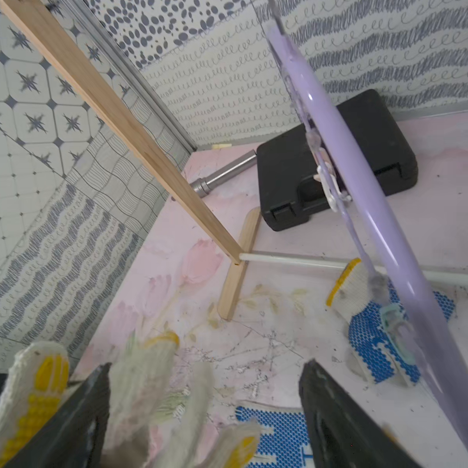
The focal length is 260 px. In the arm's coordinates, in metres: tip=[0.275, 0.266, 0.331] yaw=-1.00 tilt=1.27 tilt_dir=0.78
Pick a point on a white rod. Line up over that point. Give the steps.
White rod: at (290, 261)
Where the gripper would land: (363, 455)
Error right in the picture ≈ -0.024 m
Error up in the picture ≈ 0.242 m
Picture right, in the arm's axes = (cos(yaw), sin(yaw)) = (cos(-1.00), sin(-1.00)) = (0.540, -0.841)
Picture up, in the arm's axes = (-sin(yaw), cos(yaw)) = (0.841, 0.540)
Move = error right * picture right + error up * picture up = -0.024 * (0.540, -0.841) + 0.242 * (0.841, 0.540) = (0.191, 0.151) m
New position = tip + move = (0.275, 0.266) + (0.191, 0.151) = (0.466, 0.417) m
Length of the move = sqrt(0.191^2 + 0.151^2) = 0.243 m
Lined up to begin with (within 0.02 m)? 0.243 >= 0.02, so no
